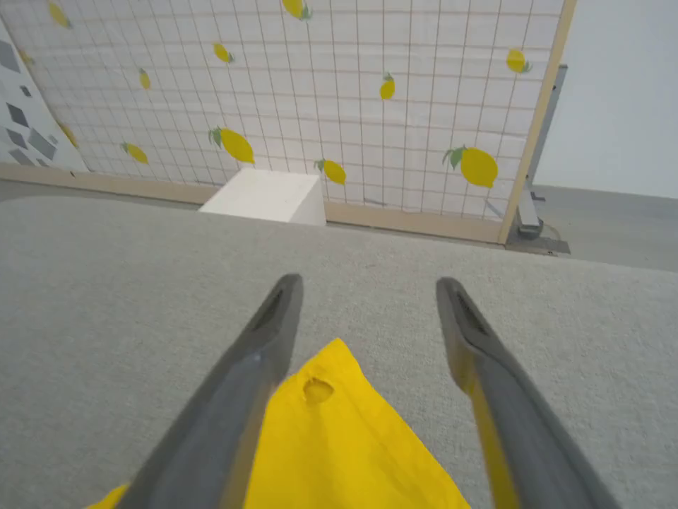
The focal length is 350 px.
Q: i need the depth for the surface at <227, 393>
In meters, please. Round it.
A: 0.07 m
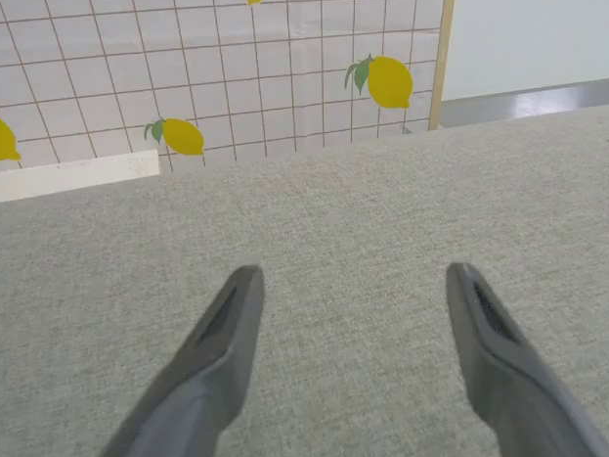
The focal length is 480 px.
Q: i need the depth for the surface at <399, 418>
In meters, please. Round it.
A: 0.12 m
